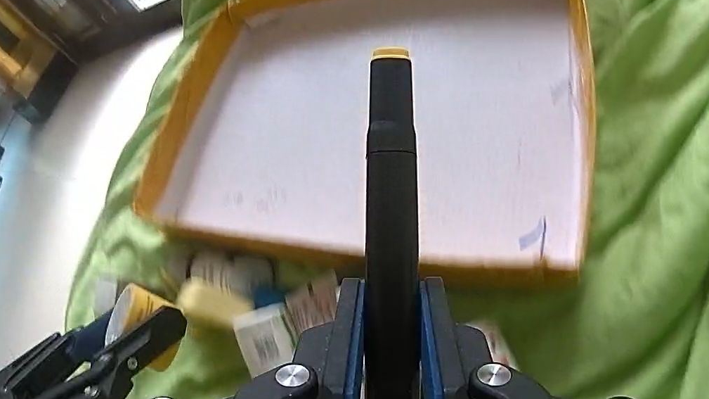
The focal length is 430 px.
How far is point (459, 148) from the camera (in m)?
0.253
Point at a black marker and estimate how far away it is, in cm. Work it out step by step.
Pixel: (391, 243)
Opposite edges: (365, 290), (417, 290)
Apparent size = 417 − 365 = 52 px
Actual size ≈ 1.3 cm
Distance from the camera = focal length × actual size / apparent size = 430 × 1.3 / 52 = 10.8 cm
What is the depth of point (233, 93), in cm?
36.6
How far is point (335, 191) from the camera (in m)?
0.275
